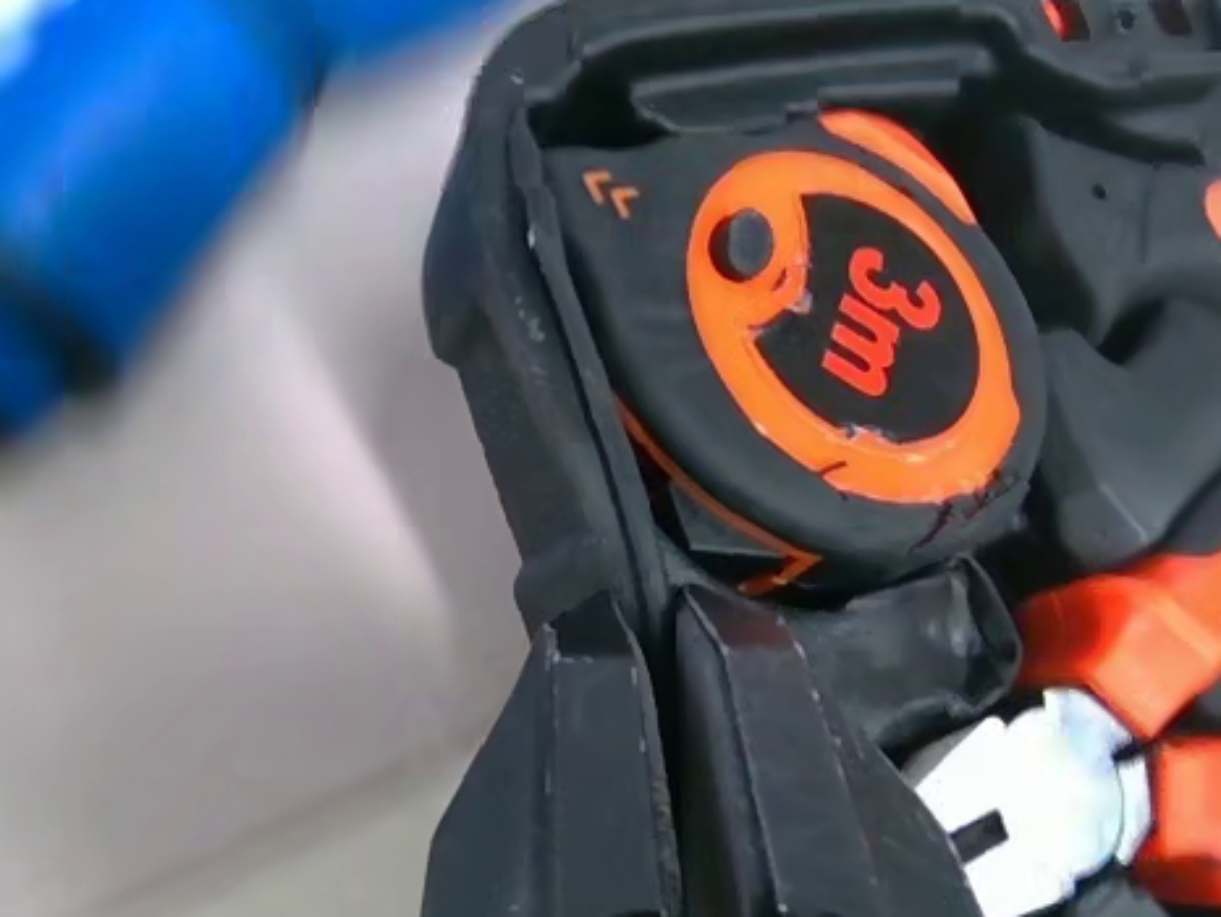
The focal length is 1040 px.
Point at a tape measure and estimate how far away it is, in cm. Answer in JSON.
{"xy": [818, 334], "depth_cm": 11.0}
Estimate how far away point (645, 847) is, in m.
0.064
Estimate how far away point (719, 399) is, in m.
0.105
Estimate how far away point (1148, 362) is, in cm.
13.5
